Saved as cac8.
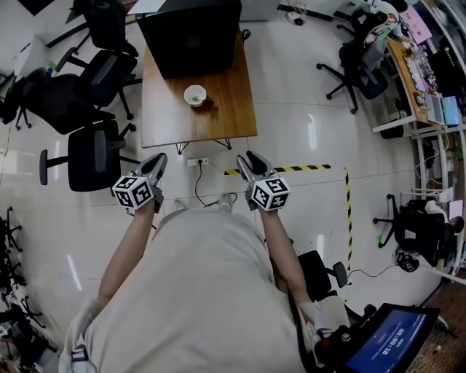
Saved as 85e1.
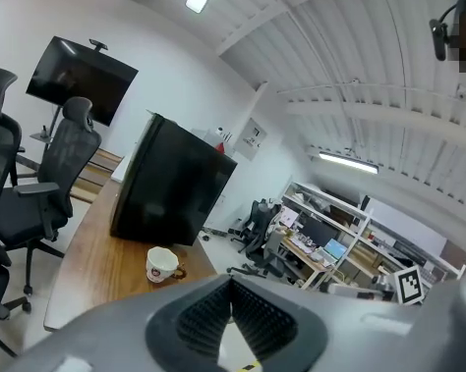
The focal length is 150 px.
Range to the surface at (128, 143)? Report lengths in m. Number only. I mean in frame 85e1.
1.71
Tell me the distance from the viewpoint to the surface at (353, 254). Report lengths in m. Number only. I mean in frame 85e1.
2.11
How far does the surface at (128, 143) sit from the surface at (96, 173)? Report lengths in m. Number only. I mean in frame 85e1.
0.57
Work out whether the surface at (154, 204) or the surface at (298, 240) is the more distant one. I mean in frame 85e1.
surface at (298, 240)
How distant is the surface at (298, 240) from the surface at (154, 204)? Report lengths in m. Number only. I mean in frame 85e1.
2.46
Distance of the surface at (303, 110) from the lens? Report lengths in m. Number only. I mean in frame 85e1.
2.35
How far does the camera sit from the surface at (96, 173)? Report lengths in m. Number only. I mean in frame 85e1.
1.52
